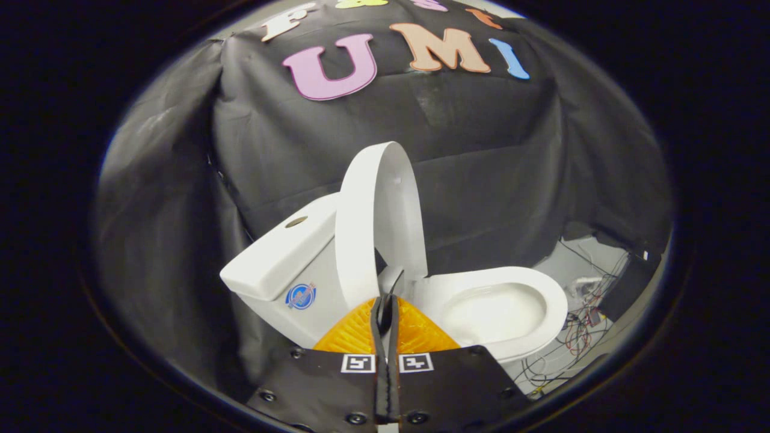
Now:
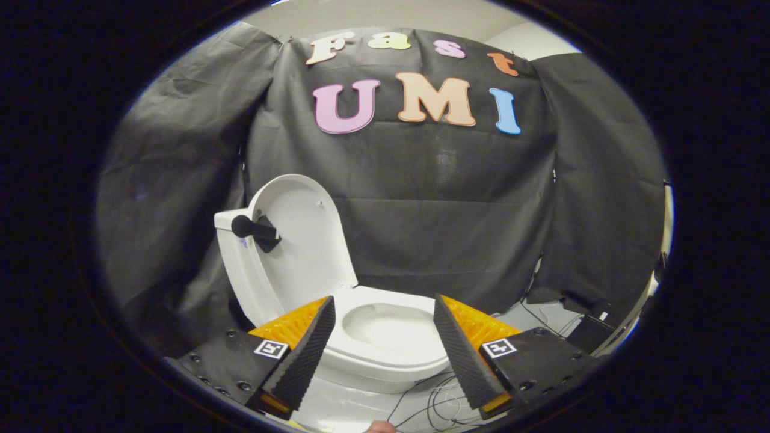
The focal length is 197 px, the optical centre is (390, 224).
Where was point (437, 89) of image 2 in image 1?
[440, 38]
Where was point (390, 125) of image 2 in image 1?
[401, 78]
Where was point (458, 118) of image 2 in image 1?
[473, 65]
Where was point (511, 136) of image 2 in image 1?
[523, 81]
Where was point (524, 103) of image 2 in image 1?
[520, 52]
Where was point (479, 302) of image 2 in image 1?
[531, 250]
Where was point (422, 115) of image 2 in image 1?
[437, 64]
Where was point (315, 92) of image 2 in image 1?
[286, 62]
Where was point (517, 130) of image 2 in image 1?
[526, 75]
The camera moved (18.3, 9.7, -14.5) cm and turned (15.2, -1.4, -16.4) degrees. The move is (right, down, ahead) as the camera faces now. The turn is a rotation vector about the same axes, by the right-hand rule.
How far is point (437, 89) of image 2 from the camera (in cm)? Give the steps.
In image 1: (440, 38)
Lens distortion: too large to triangulate
Estimated depth ≈ 68.8 cm
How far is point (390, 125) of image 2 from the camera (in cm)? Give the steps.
In image 1: (401, 78)
Lens distortion: too large to triangulate
Estimated depth ≈ 75.7 cm
